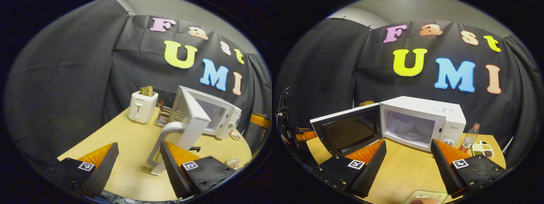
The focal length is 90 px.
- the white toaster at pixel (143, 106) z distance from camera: 49.6 cm
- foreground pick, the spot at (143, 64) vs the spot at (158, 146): the spot at (158, 146)
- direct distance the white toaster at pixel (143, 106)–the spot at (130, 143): 23.8 cm
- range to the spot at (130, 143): 35.2 cm
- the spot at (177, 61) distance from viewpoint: 73.9 cm
